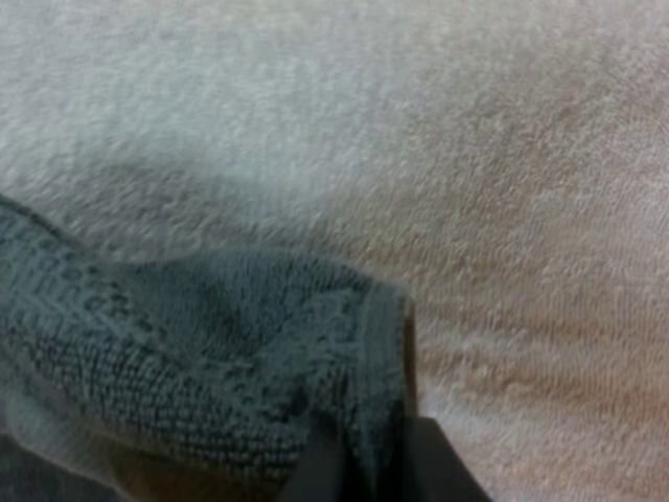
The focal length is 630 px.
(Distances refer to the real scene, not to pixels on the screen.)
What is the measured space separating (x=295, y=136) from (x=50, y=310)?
6.43 inches

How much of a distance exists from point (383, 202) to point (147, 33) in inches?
5.33

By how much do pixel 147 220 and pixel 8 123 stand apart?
0.276ft

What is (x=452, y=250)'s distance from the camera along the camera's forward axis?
290 mm

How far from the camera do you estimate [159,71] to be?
0.297 m

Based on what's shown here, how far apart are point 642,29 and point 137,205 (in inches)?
9.60

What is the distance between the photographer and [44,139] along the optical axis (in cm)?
29.9

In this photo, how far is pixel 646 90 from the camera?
28.8 cm

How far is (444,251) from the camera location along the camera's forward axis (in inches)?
11.41

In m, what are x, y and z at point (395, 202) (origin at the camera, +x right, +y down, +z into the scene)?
(0.025, -0.027, 0.292)

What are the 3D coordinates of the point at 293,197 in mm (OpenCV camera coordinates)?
(-23, -29, 293)

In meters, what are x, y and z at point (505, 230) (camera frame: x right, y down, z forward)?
(0.074, -0.014, 0.288)

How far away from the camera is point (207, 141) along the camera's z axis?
29.5cm

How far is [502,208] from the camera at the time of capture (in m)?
0.289

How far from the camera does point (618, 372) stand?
0.281m

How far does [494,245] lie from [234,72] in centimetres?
14.3

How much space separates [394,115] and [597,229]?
0.339 feet

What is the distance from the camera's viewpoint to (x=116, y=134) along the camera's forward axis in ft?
0.975
